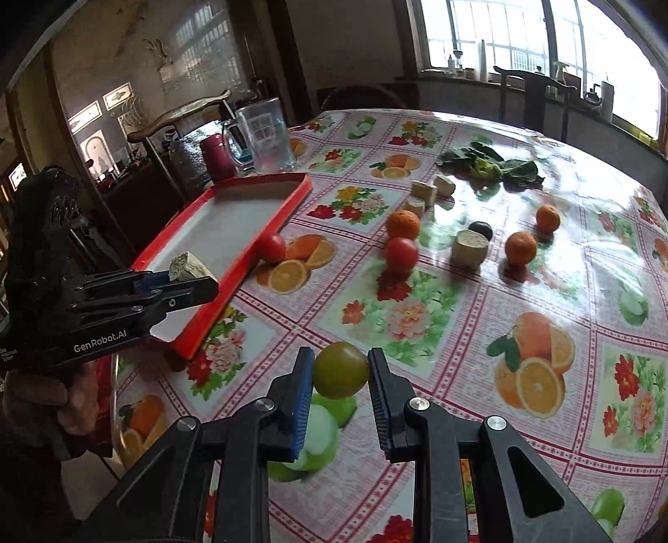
### Find the depth of the point at column 358, row 419.
a. 0.152 m
b. 0.082 m
c. 0.024 m
d. 0.045 m
a

### Which one is deeper in the image, the point at column 292, row 414 or the point at column 163, row 400?
a. the point at column 292, row 414
b. the point at column 163, row 400
b

### Which of the point at column 454, row 185 and the point at column 412, row 226 is at the front, depth-wise?
a. the point at column 412, row 226
b. the point at column 454, row 185
a

